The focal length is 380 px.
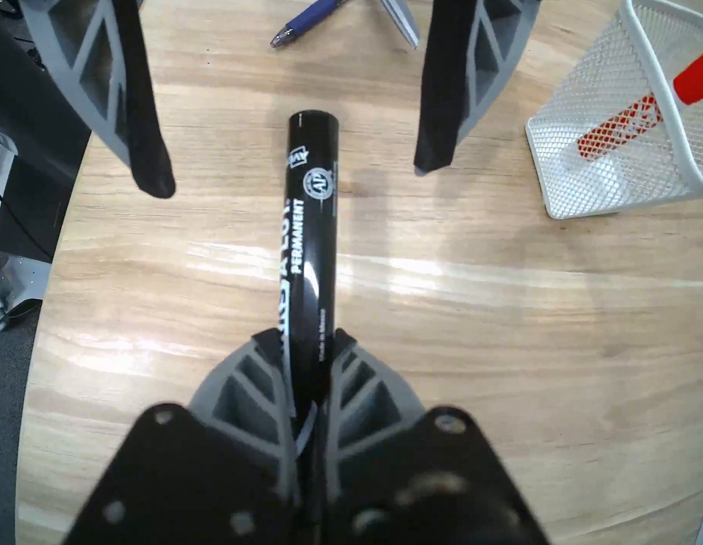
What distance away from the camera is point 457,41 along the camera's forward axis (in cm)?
10.1

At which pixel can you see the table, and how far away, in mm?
(483, 293), 224 mm

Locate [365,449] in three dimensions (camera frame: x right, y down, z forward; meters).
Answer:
(0.003, 0.034, 0.071)

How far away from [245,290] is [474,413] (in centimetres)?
14.6

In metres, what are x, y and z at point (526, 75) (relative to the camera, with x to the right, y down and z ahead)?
(0.127, -0.137, 0.250)

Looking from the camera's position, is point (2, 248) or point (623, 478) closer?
point (623, 478)

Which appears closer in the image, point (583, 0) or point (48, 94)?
point (583, 0)

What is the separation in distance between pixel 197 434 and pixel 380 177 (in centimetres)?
18.2

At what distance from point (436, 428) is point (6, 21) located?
1.58 meters

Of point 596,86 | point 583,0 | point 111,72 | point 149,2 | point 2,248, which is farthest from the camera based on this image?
point 2,248

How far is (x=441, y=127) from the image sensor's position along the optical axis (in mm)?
112

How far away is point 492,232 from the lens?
0.754 feet

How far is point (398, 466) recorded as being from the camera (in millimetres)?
67

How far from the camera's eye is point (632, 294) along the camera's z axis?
24.5 cm

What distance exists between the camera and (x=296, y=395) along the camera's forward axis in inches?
4.22

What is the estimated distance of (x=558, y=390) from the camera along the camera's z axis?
22.7cm

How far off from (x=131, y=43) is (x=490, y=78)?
9.9 centimetres

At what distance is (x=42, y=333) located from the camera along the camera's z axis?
176mm
